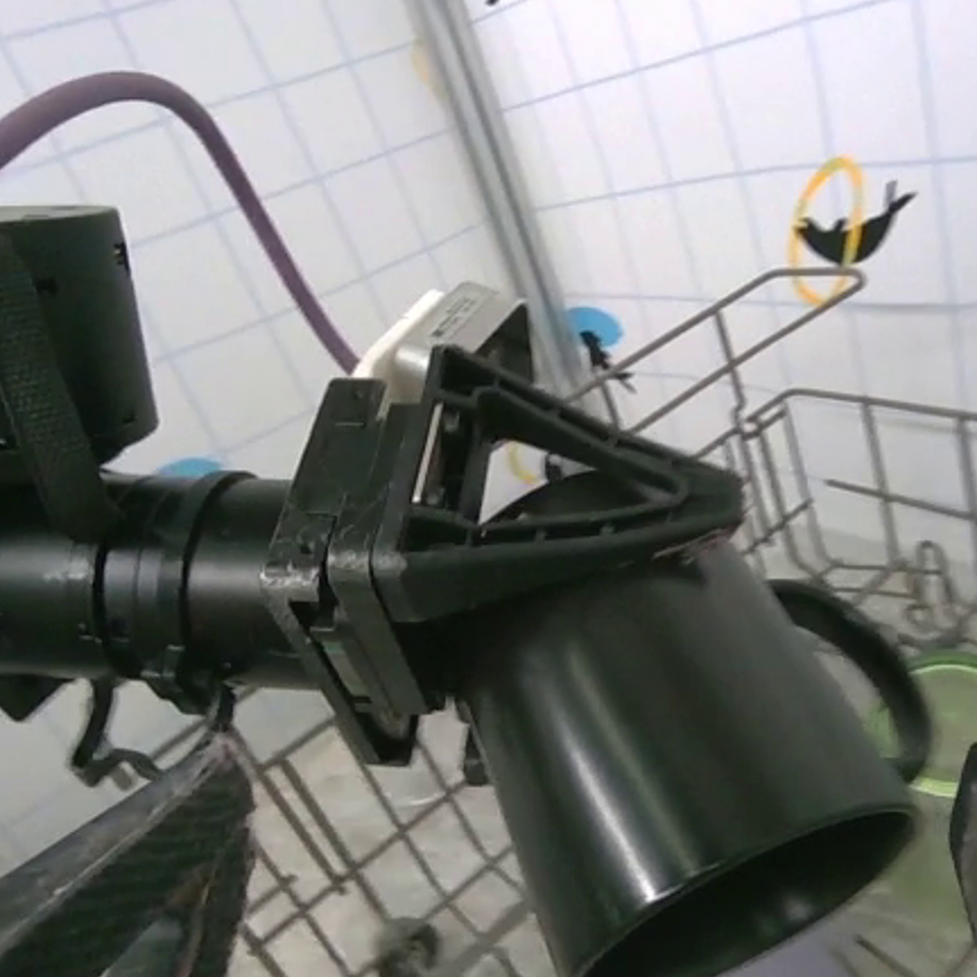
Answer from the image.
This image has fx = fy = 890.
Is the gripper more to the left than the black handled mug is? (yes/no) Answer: Yes
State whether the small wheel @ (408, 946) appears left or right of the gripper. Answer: Left
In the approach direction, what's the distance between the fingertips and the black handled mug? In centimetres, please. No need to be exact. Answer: 5 cm
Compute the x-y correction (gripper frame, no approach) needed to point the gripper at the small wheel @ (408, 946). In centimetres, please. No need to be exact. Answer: 10 cm left, 35 cm down
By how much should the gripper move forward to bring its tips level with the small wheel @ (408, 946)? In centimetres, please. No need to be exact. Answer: 23 cm
